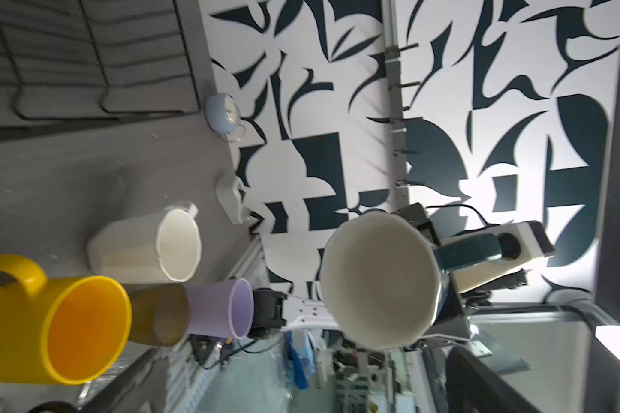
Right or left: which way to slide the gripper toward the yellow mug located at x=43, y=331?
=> left
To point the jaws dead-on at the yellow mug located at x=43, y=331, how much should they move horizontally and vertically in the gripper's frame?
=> 192mm to the left and 88mm down
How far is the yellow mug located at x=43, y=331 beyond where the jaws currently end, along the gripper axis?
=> approx. 90mm
